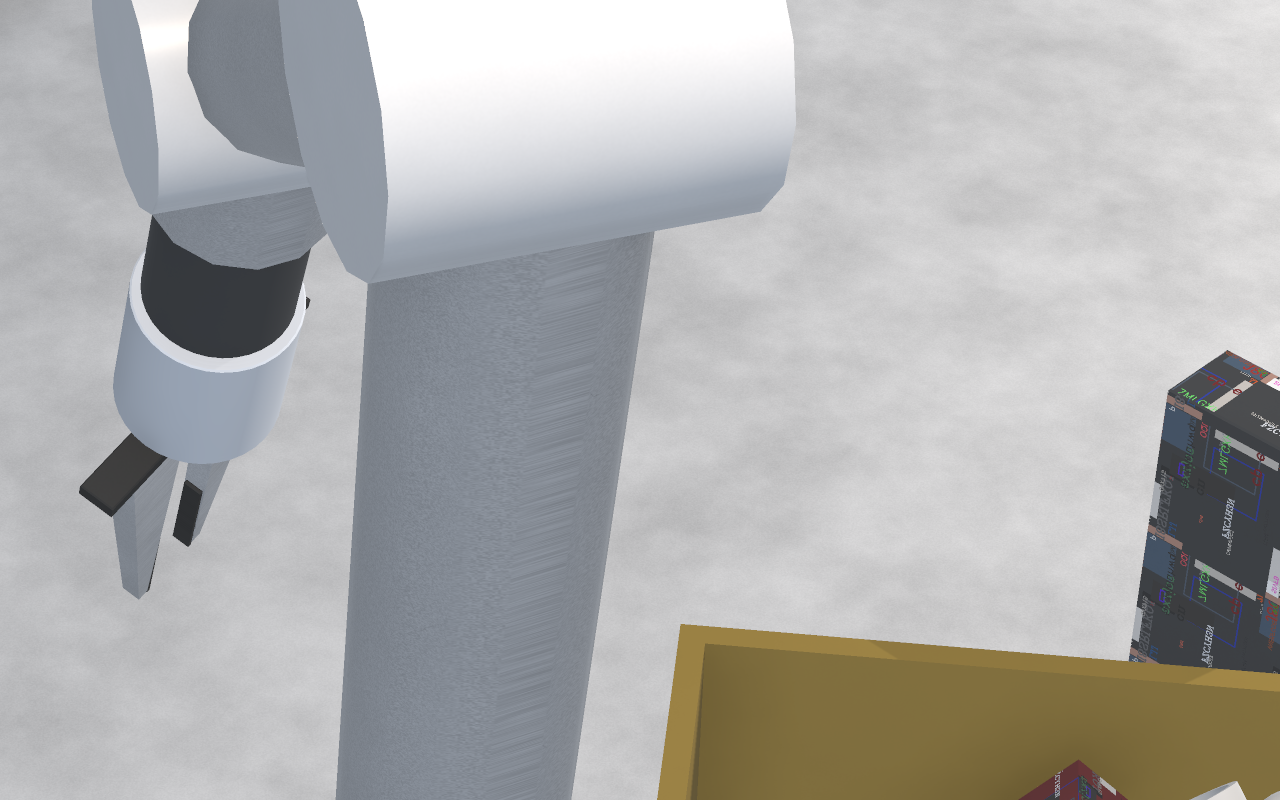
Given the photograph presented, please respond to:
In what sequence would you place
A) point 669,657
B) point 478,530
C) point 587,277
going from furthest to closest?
point 669,657, point 478,530, point 587,277

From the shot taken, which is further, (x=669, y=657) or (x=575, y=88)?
(x=669, y=657)

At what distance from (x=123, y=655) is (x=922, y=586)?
34.5 cm

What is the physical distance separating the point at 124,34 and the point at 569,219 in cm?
31.9

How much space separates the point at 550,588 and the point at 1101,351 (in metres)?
0.910

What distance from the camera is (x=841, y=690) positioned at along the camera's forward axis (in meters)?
1.339

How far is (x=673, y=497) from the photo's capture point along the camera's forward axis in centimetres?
159.5

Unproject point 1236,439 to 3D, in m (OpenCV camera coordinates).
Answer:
(0.228, 0.015, 1.362)

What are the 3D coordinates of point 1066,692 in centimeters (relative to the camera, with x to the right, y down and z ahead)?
(15.9, 10.9, 132.9)

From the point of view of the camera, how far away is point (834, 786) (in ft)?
4.491

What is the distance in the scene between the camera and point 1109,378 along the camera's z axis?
5.501 ft

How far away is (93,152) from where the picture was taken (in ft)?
5.930

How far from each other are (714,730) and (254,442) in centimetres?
26.2

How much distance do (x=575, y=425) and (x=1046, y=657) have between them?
23.05 inches

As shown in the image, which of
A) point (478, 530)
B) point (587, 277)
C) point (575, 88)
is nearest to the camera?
point (575, 88)

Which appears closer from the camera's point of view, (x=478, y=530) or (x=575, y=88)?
(x=575, y=88)

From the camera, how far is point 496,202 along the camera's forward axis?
2.297 ft

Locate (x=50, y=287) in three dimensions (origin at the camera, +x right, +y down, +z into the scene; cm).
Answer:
(-28.3, -5.4, 171.2)

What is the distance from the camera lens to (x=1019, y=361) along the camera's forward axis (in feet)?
5.530

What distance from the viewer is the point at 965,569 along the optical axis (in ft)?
5.119

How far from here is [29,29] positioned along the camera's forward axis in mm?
1902

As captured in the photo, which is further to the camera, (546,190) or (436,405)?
(436,405)

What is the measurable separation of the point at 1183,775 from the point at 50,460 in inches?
21.59
